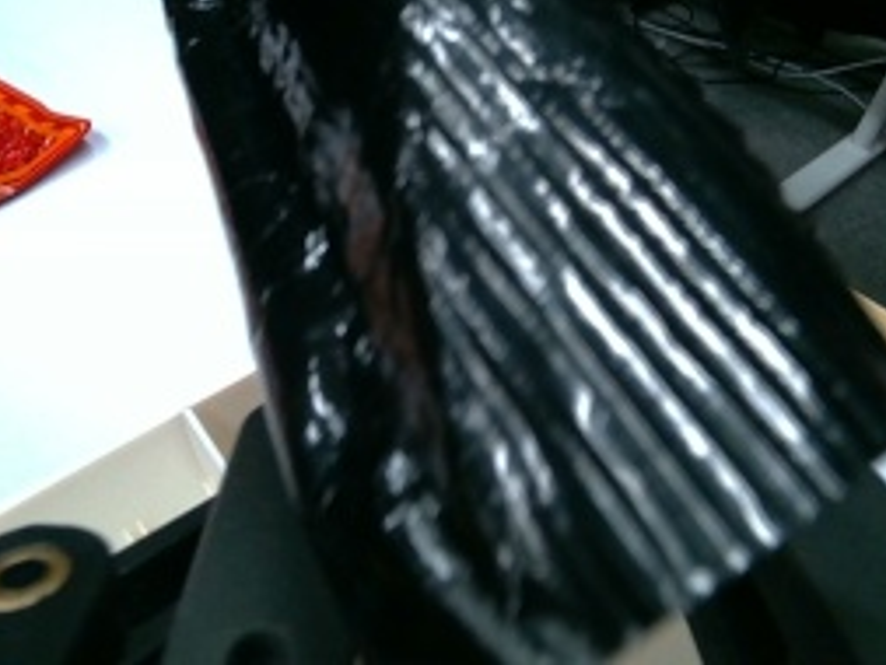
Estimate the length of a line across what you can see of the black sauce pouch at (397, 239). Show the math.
Real size ≈ 4.2 cm
Opposite edges: (257, 337), (656, 58)
Size in the image = √((656 − 257)² + (337 − 58)²) = 487 px
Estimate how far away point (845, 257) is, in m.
1.32
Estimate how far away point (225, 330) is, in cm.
29.3
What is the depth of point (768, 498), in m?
0.05
